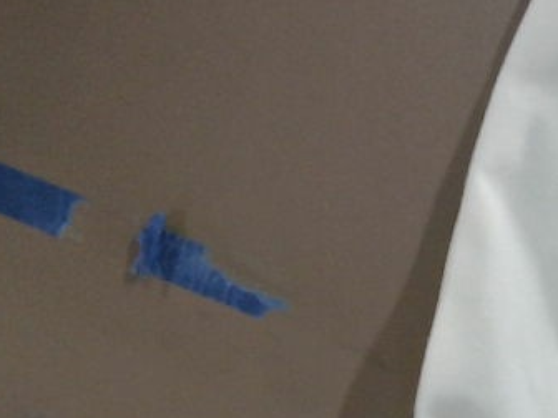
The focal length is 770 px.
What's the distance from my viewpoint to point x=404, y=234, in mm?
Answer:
168 millimeters.
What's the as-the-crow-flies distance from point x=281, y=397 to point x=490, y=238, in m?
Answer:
0.058 meters.
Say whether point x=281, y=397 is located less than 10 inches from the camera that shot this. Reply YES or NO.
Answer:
YES.
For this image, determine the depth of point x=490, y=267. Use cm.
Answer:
16.7 centimeters.
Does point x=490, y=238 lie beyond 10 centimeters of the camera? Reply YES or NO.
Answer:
YES.
